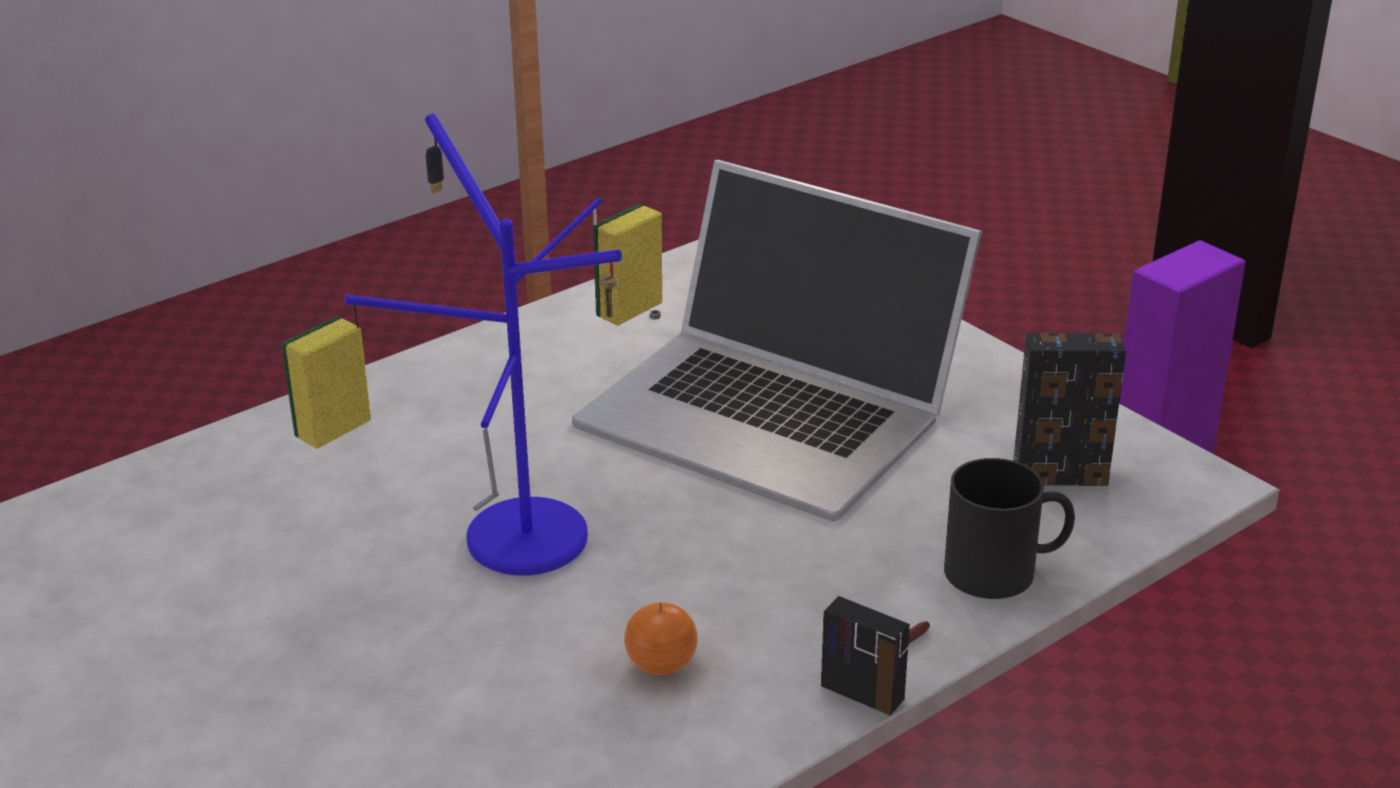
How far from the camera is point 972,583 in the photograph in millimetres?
1863

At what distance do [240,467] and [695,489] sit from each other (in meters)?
0.50

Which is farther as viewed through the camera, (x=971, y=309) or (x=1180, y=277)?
(x=971, y=309)

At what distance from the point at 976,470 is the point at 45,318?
2.77m

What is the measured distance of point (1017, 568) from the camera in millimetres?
1852

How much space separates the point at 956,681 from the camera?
5.791ft

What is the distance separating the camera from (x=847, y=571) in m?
1.91

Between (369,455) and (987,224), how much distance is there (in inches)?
106.46

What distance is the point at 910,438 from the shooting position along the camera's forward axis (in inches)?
82.27

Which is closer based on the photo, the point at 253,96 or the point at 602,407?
the point at 602,407

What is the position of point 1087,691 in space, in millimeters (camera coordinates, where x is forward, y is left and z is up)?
(3097, -639, -491)

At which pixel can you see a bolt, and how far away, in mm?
(609, 285), 1724 mm

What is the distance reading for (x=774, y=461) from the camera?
6.735 ft

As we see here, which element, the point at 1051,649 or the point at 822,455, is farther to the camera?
the point at 1051,649

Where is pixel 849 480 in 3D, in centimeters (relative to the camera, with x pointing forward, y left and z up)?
(202.1, -16.1, -9.3)

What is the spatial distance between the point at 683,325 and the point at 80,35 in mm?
2107

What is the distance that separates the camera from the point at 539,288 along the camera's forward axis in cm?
398.0

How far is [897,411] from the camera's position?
2137mm

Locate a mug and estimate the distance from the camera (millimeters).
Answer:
(994,536), 1825 millimeters
